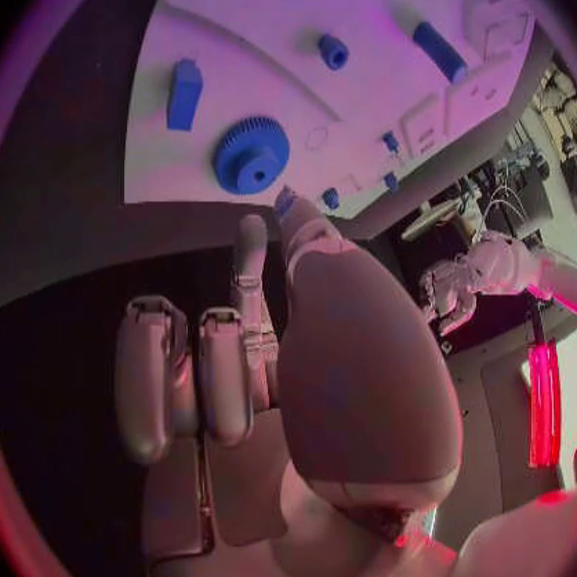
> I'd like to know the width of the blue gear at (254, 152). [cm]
roughly 6 cm
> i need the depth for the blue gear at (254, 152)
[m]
It's roughly 0.11 m from the lens.
